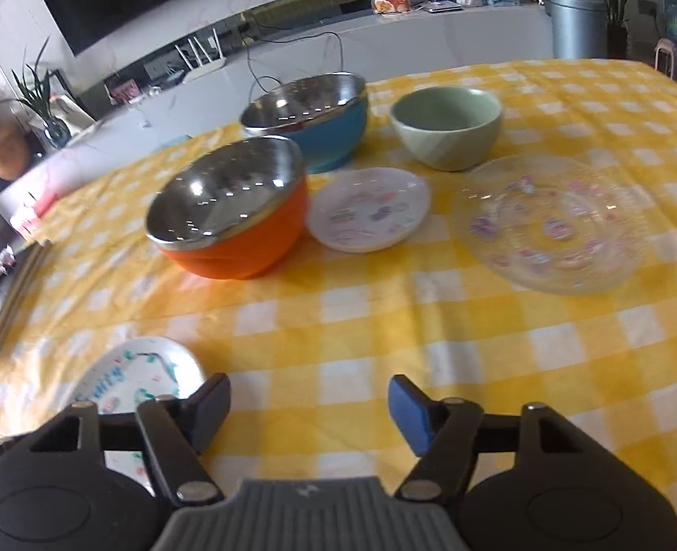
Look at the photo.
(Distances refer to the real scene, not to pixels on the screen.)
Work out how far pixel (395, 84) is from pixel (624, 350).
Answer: 45.4 cm
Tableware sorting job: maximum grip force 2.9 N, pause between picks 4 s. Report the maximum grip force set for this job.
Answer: 2.9 N
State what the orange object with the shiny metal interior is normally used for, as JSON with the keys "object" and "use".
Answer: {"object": "bowl", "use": "holding, mixing or serving food"}
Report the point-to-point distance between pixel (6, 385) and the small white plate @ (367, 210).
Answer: 42.6 cm
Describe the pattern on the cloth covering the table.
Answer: The cloth has a yellow and white checked pattern.
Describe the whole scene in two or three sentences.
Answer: Several bowls and plates are set out on a table covered with a cloth, with the black gripper's two fingers reaching in from the bottom of the view. The bowls stand toward the back, with plates near them and another plate at the lower left. Behind the table are a pale ledge or counter, a white device with antennas and some plants.
